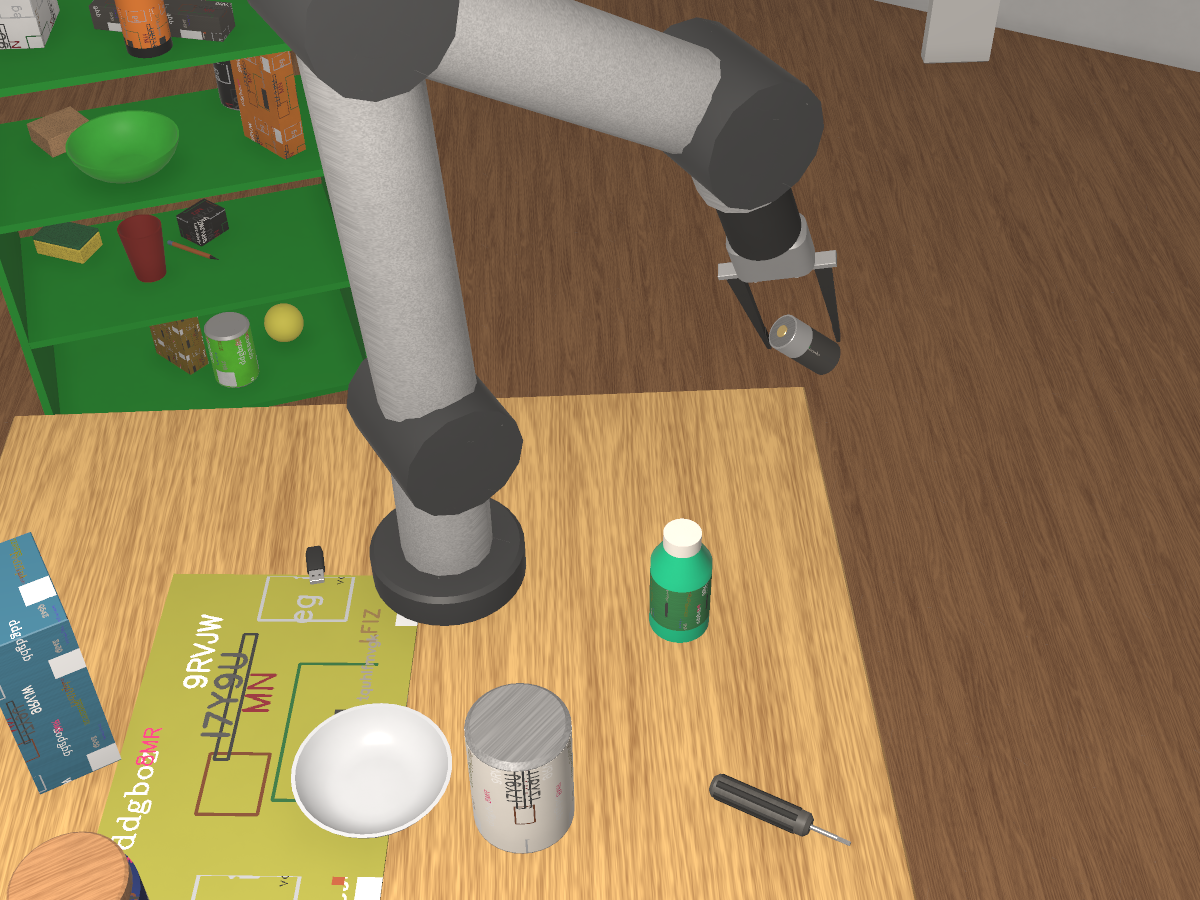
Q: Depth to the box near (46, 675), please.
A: About 1069 millimeters.
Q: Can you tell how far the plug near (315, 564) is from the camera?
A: About 1294 millimeters.
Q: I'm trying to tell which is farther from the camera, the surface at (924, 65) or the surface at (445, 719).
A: The surface at (924, 65).
